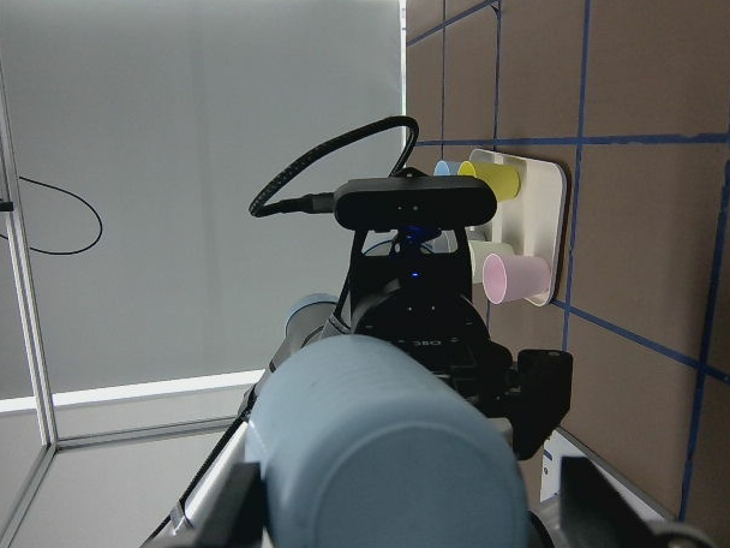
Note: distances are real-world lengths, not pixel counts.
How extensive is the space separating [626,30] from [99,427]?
1510 mm

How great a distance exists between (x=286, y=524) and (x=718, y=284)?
0.581m

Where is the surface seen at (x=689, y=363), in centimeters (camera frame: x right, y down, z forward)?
(35.7, 9.9, 61.0)

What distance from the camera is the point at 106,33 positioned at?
2016 millimetres

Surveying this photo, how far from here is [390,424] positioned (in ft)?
0.439

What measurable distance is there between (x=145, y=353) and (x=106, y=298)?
0.914 ft

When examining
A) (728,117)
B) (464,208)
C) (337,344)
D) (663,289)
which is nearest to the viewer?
(337,344)

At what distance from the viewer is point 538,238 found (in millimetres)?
878

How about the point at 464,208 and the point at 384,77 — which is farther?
the point at 384,77

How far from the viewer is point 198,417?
63.02 inches

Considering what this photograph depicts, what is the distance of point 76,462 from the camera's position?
1.393 m

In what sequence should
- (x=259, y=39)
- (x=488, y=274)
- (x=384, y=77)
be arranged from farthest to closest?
(x=384, y=77) → (x=259, y=39) → (x=488, y=274)

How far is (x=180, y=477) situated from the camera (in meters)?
1.379

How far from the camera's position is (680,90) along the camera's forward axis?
59.4 cm

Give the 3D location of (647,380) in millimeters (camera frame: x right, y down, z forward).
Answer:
(344, 129, 674)

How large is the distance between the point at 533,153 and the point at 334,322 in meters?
0.605

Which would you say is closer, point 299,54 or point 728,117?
point 728,117

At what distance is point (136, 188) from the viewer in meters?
2.161

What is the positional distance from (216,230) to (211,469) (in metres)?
1.865

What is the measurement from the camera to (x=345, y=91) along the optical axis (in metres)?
2.274

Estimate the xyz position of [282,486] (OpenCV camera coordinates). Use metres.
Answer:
(-0.020, 0.051, 0.134)

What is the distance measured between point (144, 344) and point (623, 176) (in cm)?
208.1

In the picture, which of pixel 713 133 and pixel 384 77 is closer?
pixel 713 133
